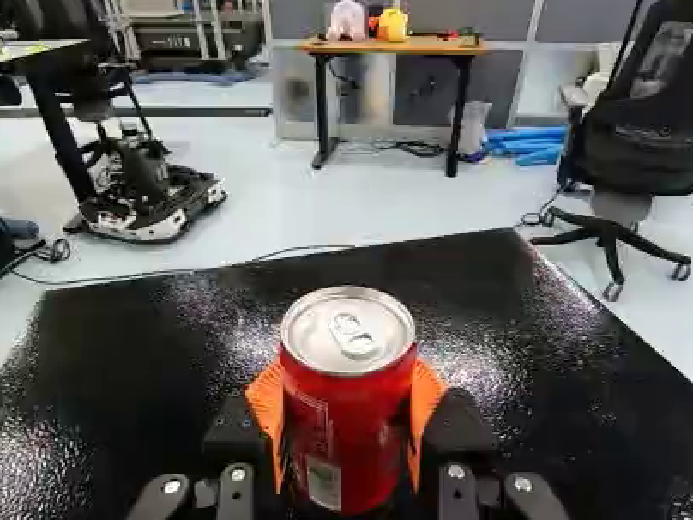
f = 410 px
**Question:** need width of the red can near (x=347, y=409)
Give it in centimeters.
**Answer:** I'd put it at 4.8 cm.

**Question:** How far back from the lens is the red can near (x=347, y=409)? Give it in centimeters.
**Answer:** I'd estimate 15.8 cm.

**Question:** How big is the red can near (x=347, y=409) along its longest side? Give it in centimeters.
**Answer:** around 11.0 cm

